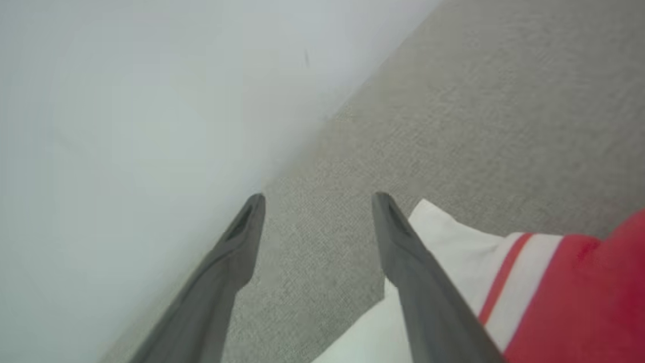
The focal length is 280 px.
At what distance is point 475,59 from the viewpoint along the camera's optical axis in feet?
0.681

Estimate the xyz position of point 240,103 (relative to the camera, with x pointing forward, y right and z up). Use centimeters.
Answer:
(37.6, -11.1, 10.6)

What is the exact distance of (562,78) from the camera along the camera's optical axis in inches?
6.37

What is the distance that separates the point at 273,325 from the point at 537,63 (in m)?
0.235

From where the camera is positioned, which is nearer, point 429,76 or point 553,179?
point 553,179

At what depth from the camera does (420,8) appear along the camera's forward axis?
1.470 ft

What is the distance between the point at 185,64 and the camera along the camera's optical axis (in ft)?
1.057

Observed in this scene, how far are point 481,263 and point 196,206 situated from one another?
38.9 cm

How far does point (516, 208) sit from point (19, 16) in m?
0.419

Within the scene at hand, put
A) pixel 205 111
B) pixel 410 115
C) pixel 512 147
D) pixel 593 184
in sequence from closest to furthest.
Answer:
pixel 593 184 → pixel 512 147 → pixel 410 115 → pixel 205 111

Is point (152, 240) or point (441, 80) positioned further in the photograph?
point (152, 240)

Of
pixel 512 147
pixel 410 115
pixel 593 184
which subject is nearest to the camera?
pixel 593 184

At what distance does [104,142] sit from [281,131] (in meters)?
0.226

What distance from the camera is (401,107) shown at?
22.0 cm

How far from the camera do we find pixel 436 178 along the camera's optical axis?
168 mm

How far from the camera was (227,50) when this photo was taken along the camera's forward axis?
33.9 cm

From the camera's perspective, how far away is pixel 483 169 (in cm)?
15.6

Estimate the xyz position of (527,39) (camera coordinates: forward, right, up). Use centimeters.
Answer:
(19.2, 14.2, 9.8)

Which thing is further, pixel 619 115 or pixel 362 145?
pixel 362 145

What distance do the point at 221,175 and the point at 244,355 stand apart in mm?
291

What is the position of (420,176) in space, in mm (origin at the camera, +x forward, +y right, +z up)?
(174, 62, 3)

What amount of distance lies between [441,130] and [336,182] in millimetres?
80

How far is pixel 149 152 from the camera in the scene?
345 mm
